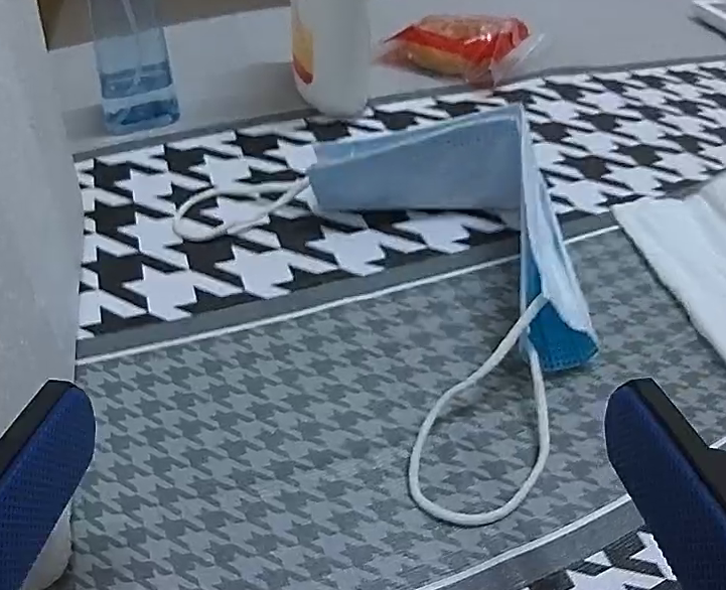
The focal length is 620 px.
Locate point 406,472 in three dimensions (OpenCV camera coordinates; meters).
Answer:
(0.012, 0.051, 0.173)

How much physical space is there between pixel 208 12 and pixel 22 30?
2.457 m

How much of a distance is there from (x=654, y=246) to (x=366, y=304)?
0.391 feet

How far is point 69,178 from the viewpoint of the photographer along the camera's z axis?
0.219 m

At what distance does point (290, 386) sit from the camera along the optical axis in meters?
0.194

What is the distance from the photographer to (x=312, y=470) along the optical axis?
173 mm

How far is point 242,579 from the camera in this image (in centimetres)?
14.9

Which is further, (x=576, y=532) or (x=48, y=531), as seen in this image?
(x=576, y=532)

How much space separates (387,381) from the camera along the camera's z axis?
19.5 cm

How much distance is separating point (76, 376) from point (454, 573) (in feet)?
0.438

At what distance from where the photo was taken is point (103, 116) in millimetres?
306

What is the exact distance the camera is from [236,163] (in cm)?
27.5

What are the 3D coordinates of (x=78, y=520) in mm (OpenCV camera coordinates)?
(-79, 67, 156)

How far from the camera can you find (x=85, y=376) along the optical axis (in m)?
0.191

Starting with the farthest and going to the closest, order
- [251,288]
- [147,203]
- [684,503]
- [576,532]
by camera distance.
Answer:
1. [147,203]
2. [251,288]
3. [576,532]
4. [684,503]

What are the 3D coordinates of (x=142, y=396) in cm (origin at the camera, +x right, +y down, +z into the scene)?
(-7.0, 3.4, 18.8)

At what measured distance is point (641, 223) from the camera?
24.5 centimetres

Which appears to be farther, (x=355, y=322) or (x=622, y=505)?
(x=355, y=322)

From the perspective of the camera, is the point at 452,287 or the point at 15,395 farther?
the point at 452,287

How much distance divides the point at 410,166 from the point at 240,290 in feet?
0.263

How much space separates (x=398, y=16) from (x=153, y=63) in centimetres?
19.6

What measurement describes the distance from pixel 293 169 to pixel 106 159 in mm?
94

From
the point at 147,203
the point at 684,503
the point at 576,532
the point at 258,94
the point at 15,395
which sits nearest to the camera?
the point at 684,503
